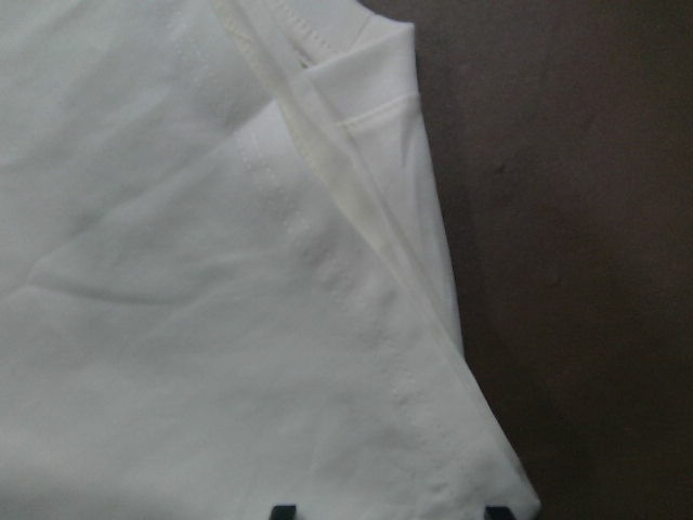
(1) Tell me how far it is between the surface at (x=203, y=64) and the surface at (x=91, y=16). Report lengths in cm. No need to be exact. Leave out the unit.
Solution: 5
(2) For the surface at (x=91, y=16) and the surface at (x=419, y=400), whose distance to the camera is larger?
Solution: surface at (x=91, y=16)
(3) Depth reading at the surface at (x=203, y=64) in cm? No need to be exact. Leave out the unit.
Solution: 17
